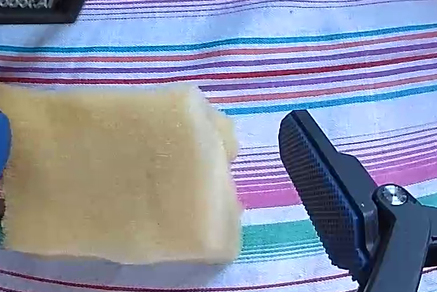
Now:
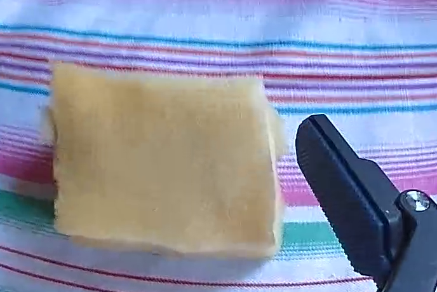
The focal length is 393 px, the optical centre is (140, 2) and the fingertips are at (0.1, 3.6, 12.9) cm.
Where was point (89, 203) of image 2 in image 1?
[37, 219]
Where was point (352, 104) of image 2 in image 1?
[309, 98]
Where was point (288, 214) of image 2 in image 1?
[246, 217]
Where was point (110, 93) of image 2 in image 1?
[50, 110]
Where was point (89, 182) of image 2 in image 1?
[36, 198]
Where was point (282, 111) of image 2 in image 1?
[232, 112]
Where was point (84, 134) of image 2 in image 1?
[27, 152]
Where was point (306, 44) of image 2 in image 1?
[256, 40]
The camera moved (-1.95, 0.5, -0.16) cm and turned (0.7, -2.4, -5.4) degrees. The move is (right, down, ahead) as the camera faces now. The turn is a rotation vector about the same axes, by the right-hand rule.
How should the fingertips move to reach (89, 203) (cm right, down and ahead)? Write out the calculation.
Same point in image 1: (37, 219)
Lens distortion: too large to triangulate
Estimated depth ~ 11.4 cm
Right of the camera ~ -1.6 cm
Down from the camera ~ 6.5 cm
Offset = (right, down, depth) - fingertips = (-1.6, 6.5, 11.4) - (0.1, 3.6, 12.9) = (-1.7, 2.9, -1.5) cm
Is that point where the fingertips would close? no
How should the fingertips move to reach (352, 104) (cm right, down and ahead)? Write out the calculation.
Same point in image 1: (309, 98)
Lens distortion: too large to triangulate
Estimated depth ~ 15.1 cm
Right of the camera ~ 9.3 cm
Down from the camera ~ 4.5 cm
Offset = (right, down, depth) - fingertips = (9.3, 4.5, 15.1) - (0.1, 3.6, 12.9) = (9.2, 0.9, 2.2) cm
Is that point where the fingertips would close? no
